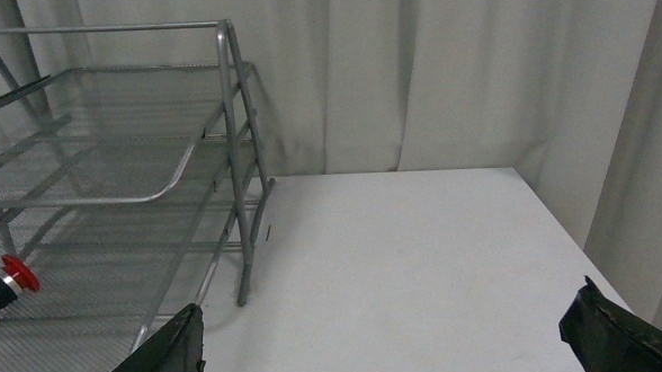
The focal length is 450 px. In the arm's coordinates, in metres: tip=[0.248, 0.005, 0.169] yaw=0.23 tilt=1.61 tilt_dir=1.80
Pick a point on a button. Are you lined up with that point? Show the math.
Button: at (3, 284)
Where the gripper would land, going straight down: below the picture
Offset right in the picture ≈ -0.269 m
Offset up in the picture ≈ 0.199 m
Picture right, in the arm's axes = (cos(yaw), sin(yaw)) = (cos(0.23), sin(0.23)) = (0.974, 0.228)
Picture up, in the arm's axes = (-sin(yaw), cos(yaw)) = (-0.228, 0.974)
Move = offset right × picture right + offset up × picture up = -0.269 × (0.974, 0.228) + 0.199 × (-0.228, 0.974) = (-0.307, 0.132) m
Goal = tip + move = (0.248, 0.005) + (-0.307, 0.132) = (-0.059, 0.137) m
Distance to move = √((-0.307)² + 0.132²) = 0.334 m
Lined up (within 0.02 m)? 0.334 ≥ 0.02, so no
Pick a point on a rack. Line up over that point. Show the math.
Rack: at (232, 155)
Where the gripper would land, going straight down: below the picture
Offset right in the picture ≈ -0.121 m
Offset up in the picture ≈ 0.375 m
Picture right, in the arm's axes = (cos(yaw), sin(yaw)) = (cos(0.23), sin(0.23)) = (0.974, 0.228)
Picture up, in the arm's axes = (-sin(yaw), cos(yaw)) = (-0.228, 0.974)
Move = offset right × picture right + offset up × picture up = -0.121 × (0.974, 0.228) + 0.375 × (-0.228, 0.974) = (-0.203, 0.338) m
Goal = tip + move = (0.248, 0.005) + (-0.203, 0.338) = (0.045, 0.343) m
Distance to move = √((-0.203)² + 0.338²) = 0.394 m
Already lined up (within 0.02 m)? 0.394 ≥ 0.02, so no
